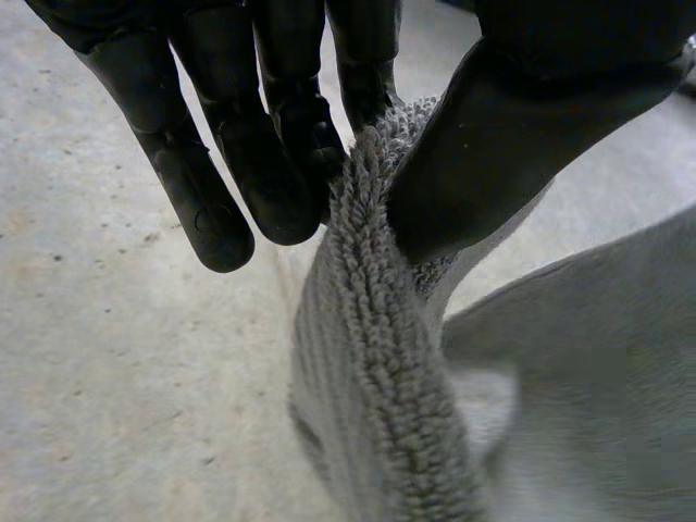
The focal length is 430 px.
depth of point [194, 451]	438 mm.
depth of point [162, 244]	544 mm.
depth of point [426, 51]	1096 mm.
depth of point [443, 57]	1112 mm.
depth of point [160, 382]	458 mm.
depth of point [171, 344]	483 mm.
